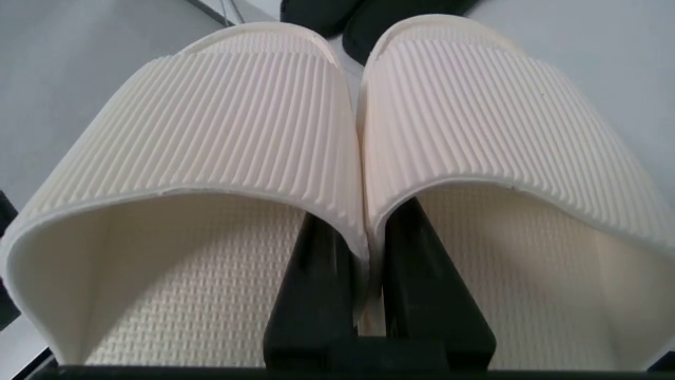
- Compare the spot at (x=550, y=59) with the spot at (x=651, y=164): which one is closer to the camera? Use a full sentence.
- The spot at (x=550, y=59) and the spot at (x=651, y=164) differ in depth, and the closer of them is the spot at (x=651, y=164).
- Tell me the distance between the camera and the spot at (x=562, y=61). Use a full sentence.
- Looking through the camera, the spot at (x=562, y=61) is about 31 cm away.
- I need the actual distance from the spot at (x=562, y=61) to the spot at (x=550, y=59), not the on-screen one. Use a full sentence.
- The segment joining the spot at (x=562, y=61) and the spot at (x=550, y=59) has a length of 1 cm.
